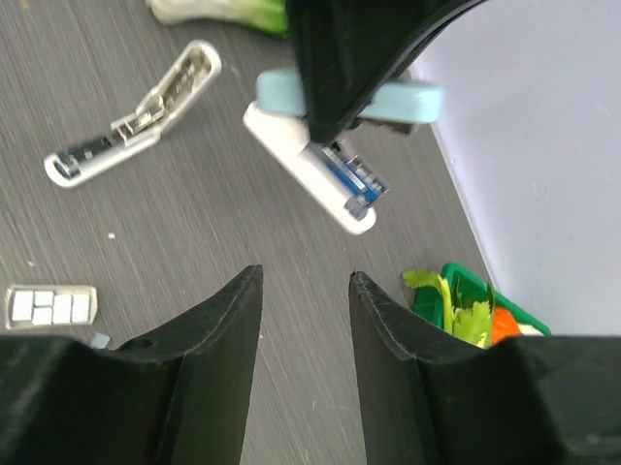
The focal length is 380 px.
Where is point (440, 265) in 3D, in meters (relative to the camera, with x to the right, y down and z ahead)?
(0.190, 0.050, 0.565)

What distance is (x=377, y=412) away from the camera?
0.295ft

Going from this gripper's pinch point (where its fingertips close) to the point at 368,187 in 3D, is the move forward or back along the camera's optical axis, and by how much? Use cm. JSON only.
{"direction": "forward", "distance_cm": 7.4}

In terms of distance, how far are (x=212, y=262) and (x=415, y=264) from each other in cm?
29.3

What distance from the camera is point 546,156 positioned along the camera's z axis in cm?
55.0

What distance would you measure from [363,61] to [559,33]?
19.09 inches

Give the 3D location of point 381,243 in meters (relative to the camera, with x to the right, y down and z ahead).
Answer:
(0.094, 0.015, 0.512)

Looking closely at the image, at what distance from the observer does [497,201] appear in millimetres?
623

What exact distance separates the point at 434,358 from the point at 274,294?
356mm

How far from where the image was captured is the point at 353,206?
227mm

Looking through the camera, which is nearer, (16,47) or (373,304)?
(373,304)

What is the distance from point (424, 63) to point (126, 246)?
567 millimetres

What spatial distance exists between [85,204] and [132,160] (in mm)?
61

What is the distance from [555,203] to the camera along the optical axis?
21.96 inches

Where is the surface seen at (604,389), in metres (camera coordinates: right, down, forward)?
(0.024, 0.013, 0.031)

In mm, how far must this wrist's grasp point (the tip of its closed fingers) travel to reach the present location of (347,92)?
94

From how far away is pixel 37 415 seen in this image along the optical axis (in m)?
0.033

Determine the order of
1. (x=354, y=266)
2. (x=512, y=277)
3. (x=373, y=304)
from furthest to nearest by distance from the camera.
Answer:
(x=512, y=277)
(x=354, y=266)
(x=373, y=304)

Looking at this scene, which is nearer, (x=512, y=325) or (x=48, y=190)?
(x=48, y=190)

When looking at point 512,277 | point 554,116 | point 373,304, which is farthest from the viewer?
point 512,277

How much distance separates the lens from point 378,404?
0.088 meters

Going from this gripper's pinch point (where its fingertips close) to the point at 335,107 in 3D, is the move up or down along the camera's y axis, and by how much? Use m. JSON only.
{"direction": "up", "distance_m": 0.080}

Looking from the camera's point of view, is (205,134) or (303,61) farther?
(205,134)

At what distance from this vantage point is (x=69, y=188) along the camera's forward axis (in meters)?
0.329

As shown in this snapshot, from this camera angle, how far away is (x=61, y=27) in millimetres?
356

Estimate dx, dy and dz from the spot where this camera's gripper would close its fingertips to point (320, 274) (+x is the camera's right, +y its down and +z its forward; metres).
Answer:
(0.013, 0.032, 0.300)

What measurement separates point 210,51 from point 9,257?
22.9 centimetres
